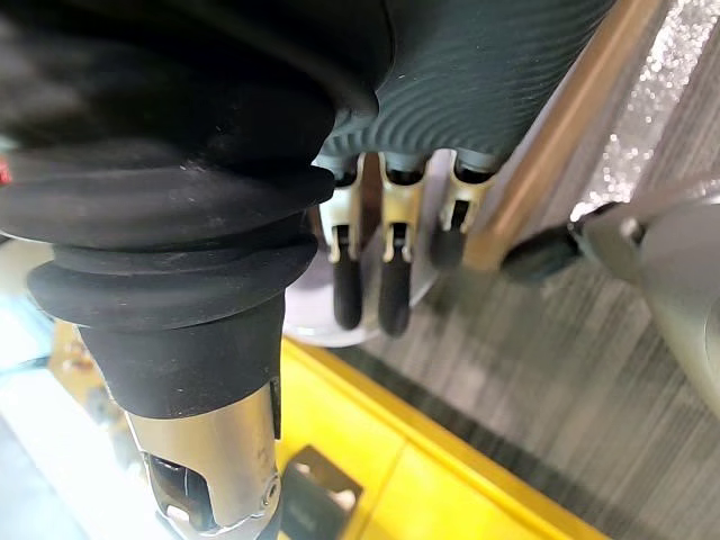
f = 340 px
Q: Figure out whether the point at [708, 137] or the point at [484, 153] is nearer the camera. Tell me briefly.
A: The nearer one is the point at [484, 153].
Q: Figure out whether the point at [480, 482] or the point at [584, 241] is nearer the camera. Tell me briefly.
A: The nearer one is the point at [480, 482].
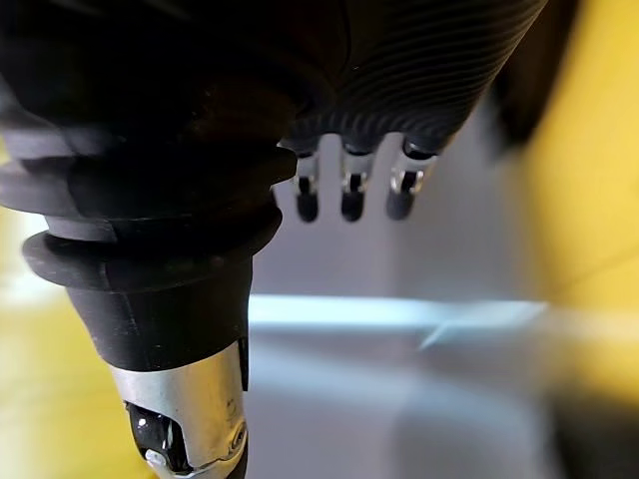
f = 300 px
Q: Figure out whether the point at [326, 32] or the point at [340, 100] is nearer the camera. Tell me briefly.
A: The nearer one is the point at [326, 32].
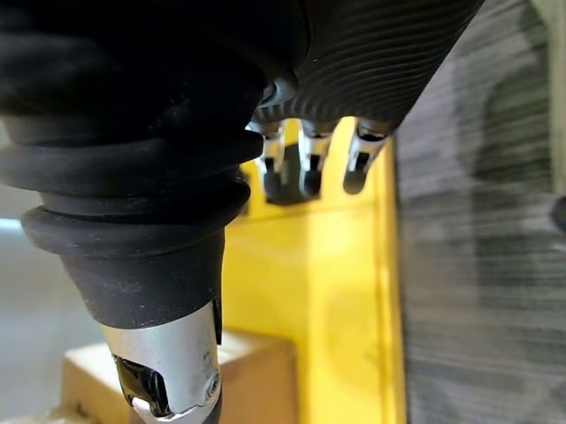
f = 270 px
Q: Figure out whether the point at [499, 278] or the point at [447, 14] is nearer the camera. Tell me briefly.
A: The nearer one is the point at [447, 14].
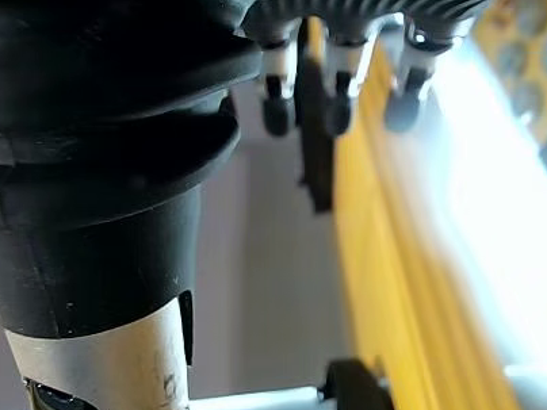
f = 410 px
Q: Figure out whether the point at [447, 43] or the point at [536, 89] is nearer the camera. Tell me briefly.
A: The nearer one is the point at [447, 43].
